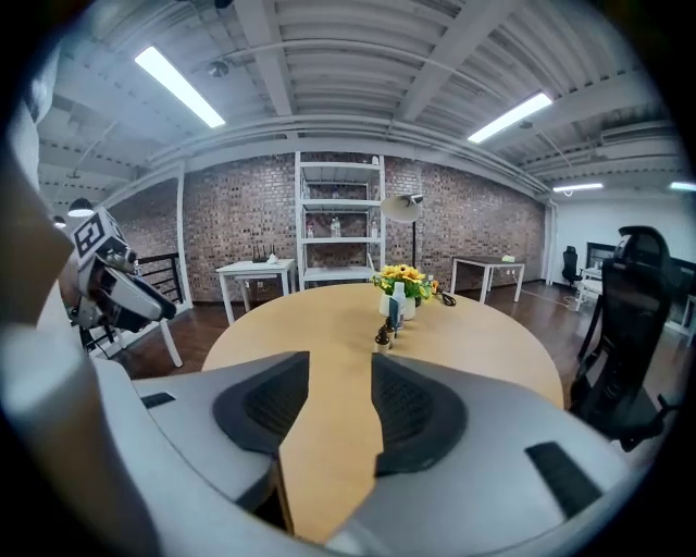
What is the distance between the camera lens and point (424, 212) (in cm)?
254.5

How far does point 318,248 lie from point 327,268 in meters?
0.337

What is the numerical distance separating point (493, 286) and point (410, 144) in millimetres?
3489

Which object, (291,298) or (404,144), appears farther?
(404,144)

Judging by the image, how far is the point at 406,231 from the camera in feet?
8.422

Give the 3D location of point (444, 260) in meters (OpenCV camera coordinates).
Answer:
(1.833, -0.209, 2.730)

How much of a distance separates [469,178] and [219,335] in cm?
485.3

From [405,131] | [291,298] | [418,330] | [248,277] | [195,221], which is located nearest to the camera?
[418,330]

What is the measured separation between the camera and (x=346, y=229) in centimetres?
244.9

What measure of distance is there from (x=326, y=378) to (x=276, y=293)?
245.8 cm

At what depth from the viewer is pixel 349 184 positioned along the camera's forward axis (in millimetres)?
2290

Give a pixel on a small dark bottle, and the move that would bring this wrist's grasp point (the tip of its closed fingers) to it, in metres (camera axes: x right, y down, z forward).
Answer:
[384,335], offset (0.092, 0.083, 0.224)

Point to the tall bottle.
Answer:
(397, 299)

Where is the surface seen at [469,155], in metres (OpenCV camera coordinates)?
(2.192, -2.054, 2.086)

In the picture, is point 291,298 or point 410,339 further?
point 291,298

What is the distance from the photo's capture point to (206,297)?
2.393m

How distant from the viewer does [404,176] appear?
240.9 cm

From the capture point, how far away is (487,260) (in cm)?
228.1

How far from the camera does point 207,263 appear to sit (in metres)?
2.298
